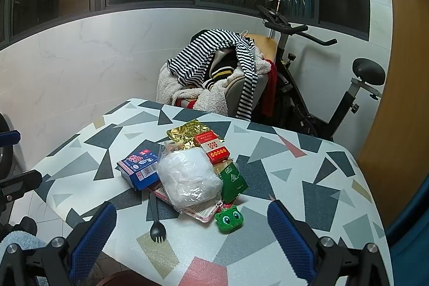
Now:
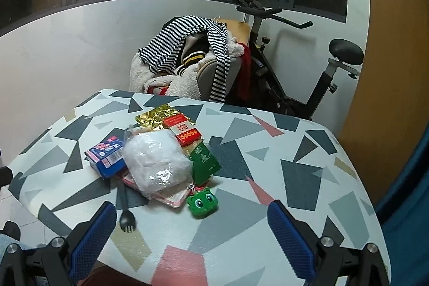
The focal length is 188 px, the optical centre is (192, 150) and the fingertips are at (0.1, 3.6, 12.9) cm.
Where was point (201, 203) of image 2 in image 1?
[228, 219]
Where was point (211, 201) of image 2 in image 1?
[237, 218]
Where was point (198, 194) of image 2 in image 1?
[225, 211]
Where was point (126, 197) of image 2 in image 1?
[157, 209]
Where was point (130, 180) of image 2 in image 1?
[162, 194]
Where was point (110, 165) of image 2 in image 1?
[143, 178]
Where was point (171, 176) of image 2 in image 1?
[203, 193]
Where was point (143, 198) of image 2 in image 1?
[174, 212]
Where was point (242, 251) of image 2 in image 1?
[262, 265]
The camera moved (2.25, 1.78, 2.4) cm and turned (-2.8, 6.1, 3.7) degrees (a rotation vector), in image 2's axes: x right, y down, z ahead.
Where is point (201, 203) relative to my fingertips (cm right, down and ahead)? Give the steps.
Match in image 1: (228, 219)
Lens distortion: too large to triangulate
Estimated depth ≈ 29.4 cm
Right of the camera ≈ 1.3 cm
Down from the camera ≈ 8.4 cm
From the fingertips = (right, down, depth) − fingertips = (1.3, 8.4, 29.4) − (0.1, 3.6, 12.9) = (1.2, 4.8, 16.5) cm
If I closed now, would that point be between the fingertips? no
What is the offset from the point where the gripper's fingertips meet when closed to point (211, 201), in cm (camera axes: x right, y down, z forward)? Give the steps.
Match in image 1: (237, 218)
Lens distortion: small
Without the rotation = (237, 218) rotated by (2.8, -6.1, -3.7) degrees = (220, 204)
Parallax in x = 220 − 211 = 9 px, too small to triangulate
Estimated depth ≈ 29.7 cm
Right of the camera = (x − centre x) × depth / focal length = (211 − 192) × 29.7 / 188 = 3.0 cm
Down from the camera = (y − centre y) × depth / focal length = (201 − 150) × 29.7 / 188 = 8.1 cm
From the fingertips = (right, down, depth) − fingertips = (3.0, 8.1, 29.7) − (0.1, 3.6, 12.9) = (2.9, 4.5, 16.8) cm
If I closed now, would that point be between the fingertips? no
